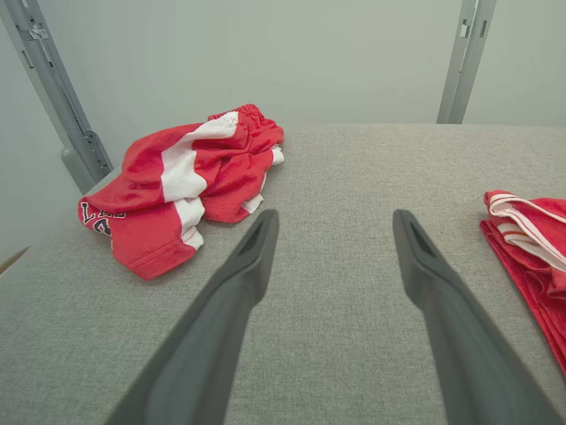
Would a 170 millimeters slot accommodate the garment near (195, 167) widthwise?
Yes.
